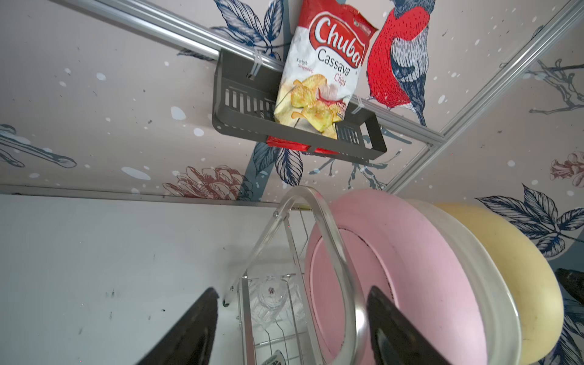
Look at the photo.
**Tool tip moves 2 cm along its heading. Still short of the pink plate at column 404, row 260 afterwards? Reply YES or NO.**
YES

**Is the gripper to the left of the pink plate in the image? Reply YES or NO.**
YES

